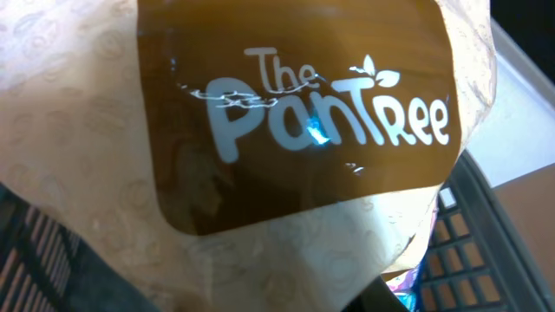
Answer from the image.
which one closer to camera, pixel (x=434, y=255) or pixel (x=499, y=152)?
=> Pixel (x=434, y=255).
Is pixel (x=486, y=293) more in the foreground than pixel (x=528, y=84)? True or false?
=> True.
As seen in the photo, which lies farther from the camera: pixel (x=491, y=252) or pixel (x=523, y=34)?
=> Pixel (x=523, y=34).
